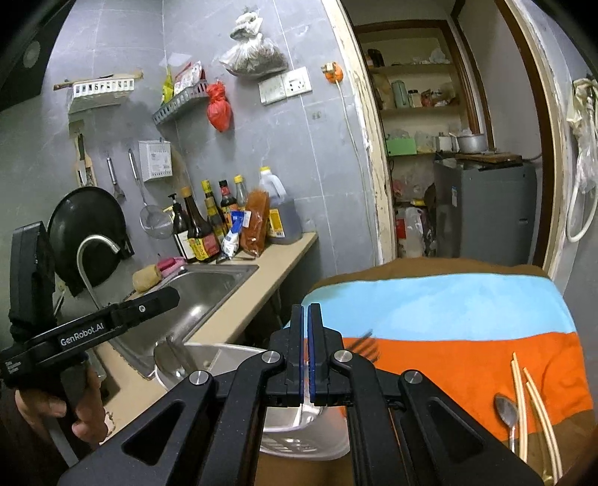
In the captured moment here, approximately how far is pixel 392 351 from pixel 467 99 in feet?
6.445

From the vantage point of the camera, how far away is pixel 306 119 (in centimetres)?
61.9

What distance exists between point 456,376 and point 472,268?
23.9 cm

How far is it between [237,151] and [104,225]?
53.4 centimetres

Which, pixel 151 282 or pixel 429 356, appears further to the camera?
pixel 151 282

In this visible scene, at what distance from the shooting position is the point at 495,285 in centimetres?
29.8

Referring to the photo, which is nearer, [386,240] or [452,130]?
[386,240]

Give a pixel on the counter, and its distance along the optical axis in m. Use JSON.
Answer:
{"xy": [239, 310], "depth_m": 0.460}

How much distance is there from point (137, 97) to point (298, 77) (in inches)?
26.05

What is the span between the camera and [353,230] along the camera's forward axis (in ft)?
2.415

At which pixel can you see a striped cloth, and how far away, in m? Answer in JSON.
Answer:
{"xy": [449, 318], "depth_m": 0.287}

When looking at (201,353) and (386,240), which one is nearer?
(201,353)

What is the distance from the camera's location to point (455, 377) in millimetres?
204

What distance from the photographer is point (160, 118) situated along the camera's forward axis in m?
0.677

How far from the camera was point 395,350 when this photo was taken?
0.272 meters

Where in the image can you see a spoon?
[506, 411]

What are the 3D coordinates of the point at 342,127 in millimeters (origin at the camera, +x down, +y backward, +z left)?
(-366, -596, -122)

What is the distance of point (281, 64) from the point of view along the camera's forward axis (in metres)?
0.530

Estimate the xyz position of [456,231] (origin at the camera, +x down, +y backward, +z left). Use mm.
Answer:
(-104, -982, -800)

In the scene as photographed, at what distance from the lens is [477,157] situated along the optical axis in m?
0.860
